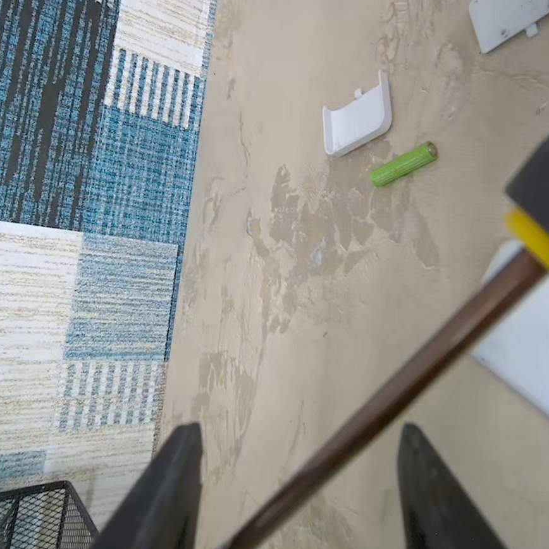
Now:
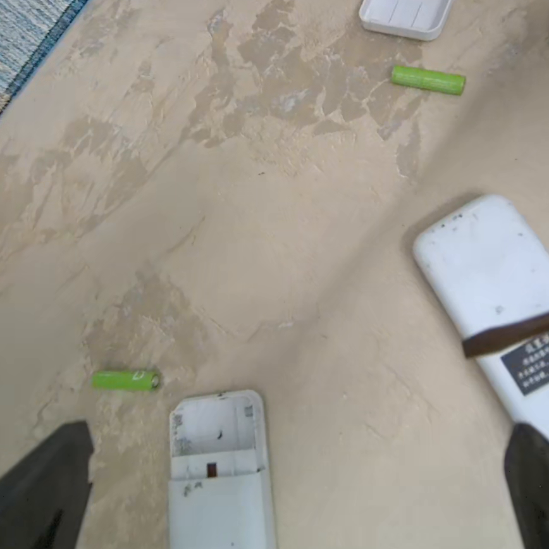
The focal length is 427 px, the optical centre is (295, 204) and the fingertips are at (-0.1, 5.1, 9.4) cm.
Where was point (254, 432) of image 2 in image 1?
out of view
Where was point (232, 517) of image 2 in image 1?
out of view
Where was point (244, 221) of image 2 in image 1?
[331, 389]
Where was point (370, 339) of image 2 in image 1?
[485, 468]
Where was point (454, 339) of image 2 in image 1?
out of view
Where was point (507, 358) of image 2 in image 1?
out of view
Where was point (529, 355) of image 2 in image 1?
out of view
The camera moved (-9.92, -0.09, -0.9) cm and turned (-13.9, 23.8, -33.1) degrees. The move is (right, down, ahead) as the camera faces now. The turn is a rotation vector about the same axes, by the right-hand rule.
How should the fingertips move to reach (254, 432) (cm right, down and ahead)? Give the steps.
Same point in image 1: out of view, so can't triangulate
Estimated depth ≈ 22.5 cm
Right of the camera ≈ -2.1 cm
Down from the camera ≈ 11.2 cm
From the fingertips = (right, down, depth) − fingertips = (-2.1, 11.2, 22.5) − (-0.1, 5.1, 9.4) = (-2.0, 6.1, 13.1) cm
Would closing now pinch that exact spot? no
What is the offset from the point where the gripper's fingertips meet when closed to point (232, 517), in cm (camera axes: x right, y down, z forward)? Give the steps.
Same point in image 1: out of view, so can't triangulate
Estimated depth ≈ 20.8 cm
Right of the camera ≈ -3.0 cm
Down from the camera ≈ 14.3 cm
From the fingertips = (right, down, depth) − fingertips = (-3.0, 14.3, 20.8) − (-0.1, 5.1, 9.4) = (-2.9, 9.2, 11.4) cm
Would closing now pinch that exact spot? no
